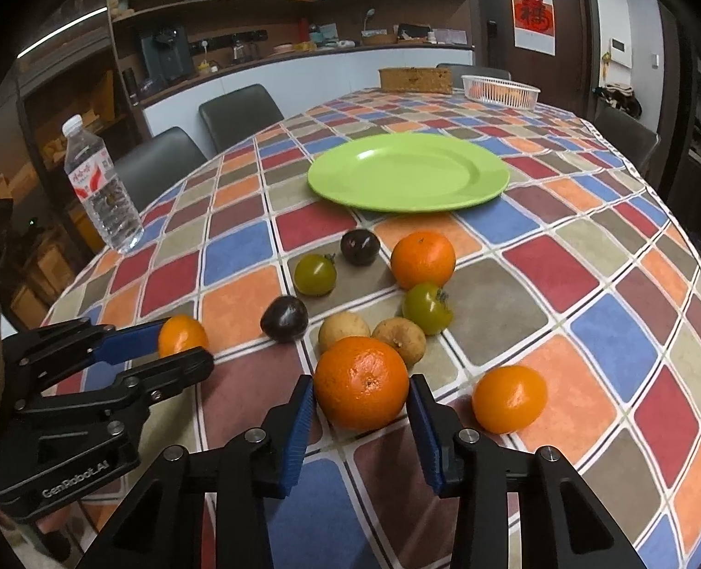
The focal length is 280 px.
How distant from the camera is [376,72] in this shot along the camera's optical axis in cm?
160.3

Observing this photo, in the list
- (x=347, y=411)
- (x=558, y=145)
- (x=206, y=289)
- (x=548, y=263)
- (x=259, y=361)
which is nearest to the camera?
(x=347, y=411)

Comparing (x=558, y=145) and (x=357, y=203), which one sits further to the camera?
(x=558, y=145)

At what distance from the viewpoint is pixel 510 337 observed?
0.144m

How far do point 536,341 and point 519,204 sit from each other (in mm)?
163

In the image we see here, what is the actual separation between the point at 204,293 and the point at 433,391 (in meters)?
0.186

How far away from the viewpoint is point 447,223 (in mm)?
226

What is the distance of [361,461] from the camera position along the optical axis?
0.112m

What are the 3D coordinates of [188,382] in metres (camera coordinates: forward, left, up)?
(0.115, 0.079, -0.046)

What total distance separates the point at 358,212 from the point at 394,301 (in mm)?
111

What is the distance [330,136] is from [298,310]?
0.411 metres

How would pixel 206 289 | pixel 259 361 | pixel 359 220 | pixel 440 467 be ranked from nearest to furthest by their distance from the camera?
pixel 440 467, pixel 259 361, pixel 206 289, pixel 359 220

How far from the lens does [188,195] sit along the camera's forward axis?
0.395m

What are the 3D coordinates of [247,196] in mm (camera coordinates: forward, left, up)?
(329, 129, 112)

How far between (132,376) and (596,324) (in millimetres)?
259

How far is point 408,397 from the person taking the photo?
0.344ft

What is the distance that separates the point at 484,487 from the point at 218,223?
32.7 centimetres

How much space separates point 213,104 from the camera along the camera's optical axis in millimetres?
867

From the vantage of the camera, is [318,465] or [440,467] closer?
[440,467]

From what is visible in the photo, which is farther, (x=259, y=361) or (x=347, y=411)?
(x=259, y=361)

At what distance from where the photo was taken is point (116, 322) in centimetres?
21.0

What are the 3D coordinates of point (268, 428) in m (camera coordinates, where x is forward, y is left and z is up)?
(0.077, 0.026, -0.044)

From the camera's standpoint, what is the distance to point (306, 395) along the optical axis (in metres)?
0.098
